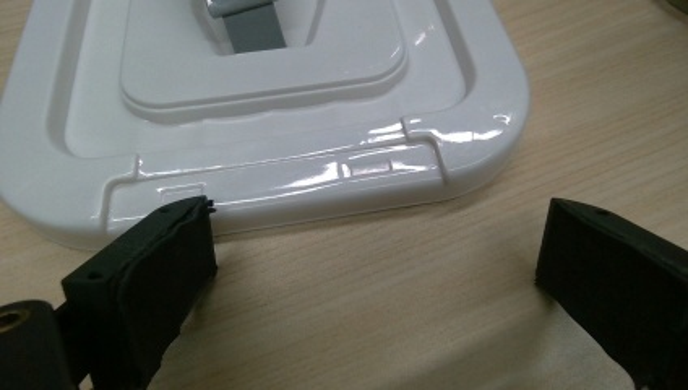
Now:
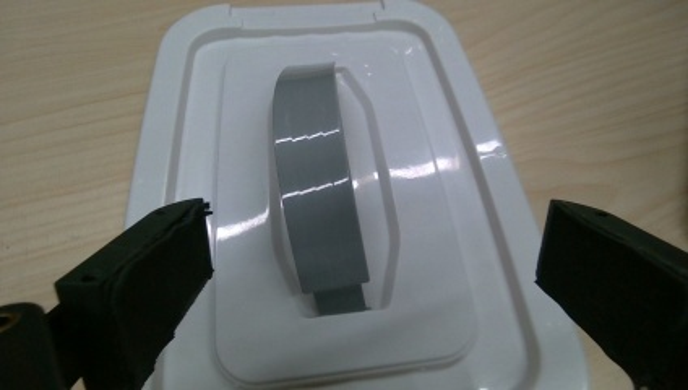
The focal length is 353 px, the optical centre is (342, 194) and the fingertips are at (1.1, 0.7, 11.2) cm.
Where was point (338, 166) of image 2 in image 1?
out of view
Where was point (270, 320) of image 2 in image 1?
[181, 58]
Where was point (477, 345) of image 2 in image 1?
[408, 79]
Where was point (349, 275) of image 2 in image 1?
out of view
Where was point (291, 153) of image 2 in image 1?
out of view
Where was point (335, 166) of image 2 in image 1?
out of view
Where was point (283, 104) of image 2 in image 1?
out of view
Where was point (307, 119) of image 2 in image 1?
out of view
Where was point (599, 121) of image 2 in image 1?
out of view
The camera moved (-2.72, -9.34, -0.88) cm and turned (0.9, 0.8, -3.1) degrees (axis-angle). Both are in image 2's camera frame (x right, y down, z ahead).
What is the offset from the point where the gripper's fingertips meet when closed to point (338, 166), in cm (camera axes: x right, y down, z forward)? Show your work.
Match in image 1: out of view, so can't triangulate
Depth ≈ 11.8 cm
Right of the camera = (x − centre x) × depth / focal length = (338 − 342) × 11.8 / 353 = -0.1 cm
Down from the camera = (y − centre y) × depth / focal length = (166 − 194) × 11.8 / 353 = -0.9 cm
From the fingertips = (right, down, depth) − fingertips = (-0.1, -0.9, 11.8) − (1.1, 0.7, 11.2) = (-1.2, -1.6, 0.6) cm
Between the fingers? maybe
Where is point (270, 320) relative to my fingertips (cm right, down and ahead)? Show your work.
Match in image 1: (181, 58)
Lens distortion: small
Without the rotation = (181, 58) rotated by (-0.9, -0.8, 3.1) degrees = (183, 55)
Shift in y = 55 − 320 = -265 px
Pixels from centre = 55 − 194 = -139 px
Depth = (focal length × move down − pixels from centre × move ahead) / shift = (353 × (-9.34) − (-139) × (-0.88)) / (-265) = (-3297.02 − 122.32) / (-265) = -3419.34 / (-265) = 12.9 cm
Right of the camera = (x − centre x) × depth / focal length = (270 − 342) × 12.9 / 353 = -2.6 cm
Down from the camera = (y − centre y) × depth / focal length = (320 − 194) × 12.9 / 353 = 4.6 cm
From the fingertips = (right, down, depth) − fingertips = (-2.6, 4.6, 12.9) − (1.1, 0.7, 11.2) = (-3.7, 3.9, 1.7) cm
Between the fingers? no
